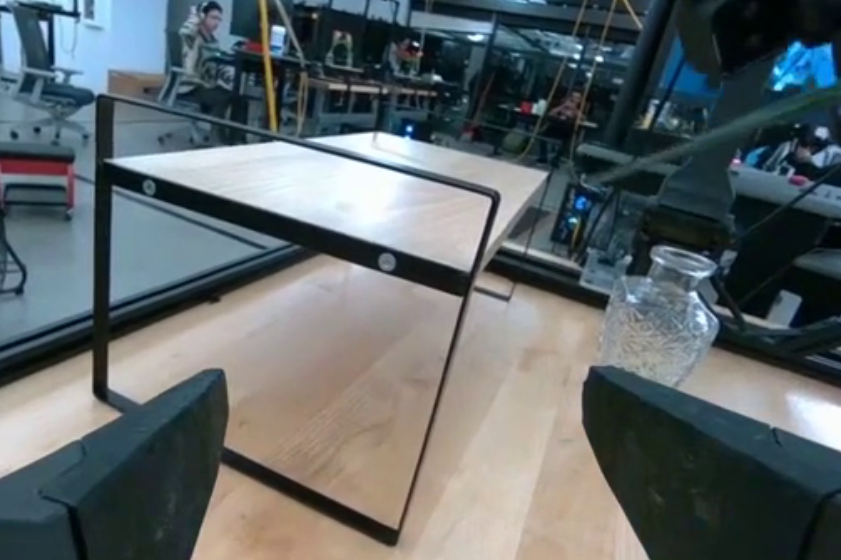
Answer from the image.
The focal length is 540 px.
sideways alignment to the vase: 0.21 m right.
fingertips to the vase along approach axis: 0.26 m.
